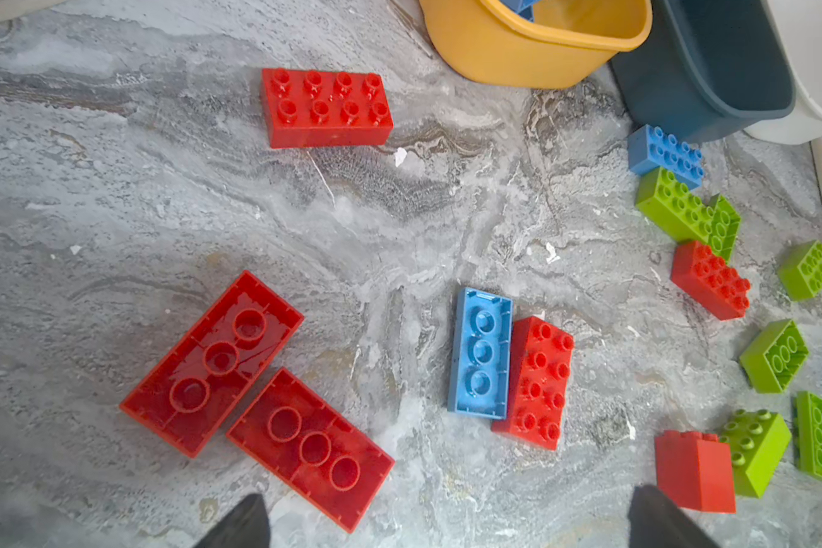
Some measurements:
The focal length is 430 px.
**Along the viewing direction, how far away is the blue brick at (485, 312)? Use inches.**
9.8 in

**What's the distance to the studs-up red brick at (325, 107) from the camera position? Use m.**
0.219 m

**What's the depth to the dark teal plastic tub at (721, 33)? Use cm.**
42.2 cm

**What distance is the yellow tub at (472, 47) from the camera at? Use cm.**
26.0 cm

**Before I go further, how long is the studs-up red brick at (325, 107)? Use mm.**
62 mm

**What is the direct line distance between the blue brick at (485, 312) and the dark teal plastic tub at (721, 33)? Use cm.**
39.0 cm

